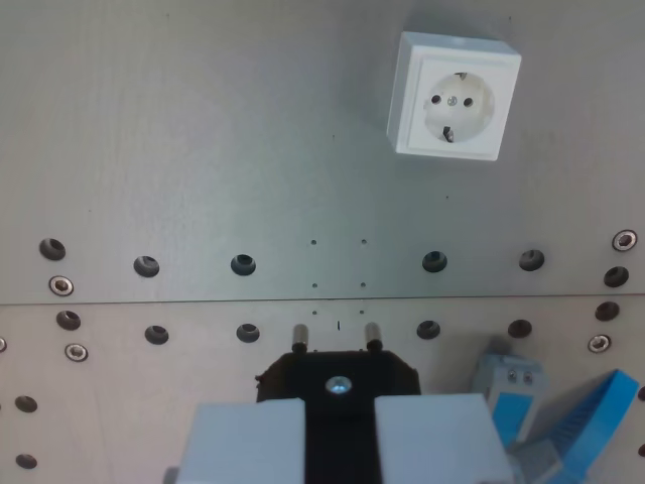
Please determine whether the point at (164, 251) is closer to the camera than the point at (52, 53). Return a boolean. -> False
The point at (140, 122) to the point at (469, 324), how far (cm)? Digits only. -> 28.1
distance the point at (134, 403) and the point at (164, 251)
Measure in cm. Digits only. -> 14.9
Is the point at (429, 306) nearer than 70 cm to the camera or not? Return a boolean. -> True
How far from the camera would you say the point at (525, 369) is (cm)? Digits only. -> 45.6
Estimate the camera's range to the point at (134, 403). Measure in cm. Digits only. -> 51.0
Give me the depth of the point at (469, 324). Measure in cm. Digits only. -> 47.4
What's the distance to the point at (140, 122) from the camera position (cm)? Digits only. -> 39.9
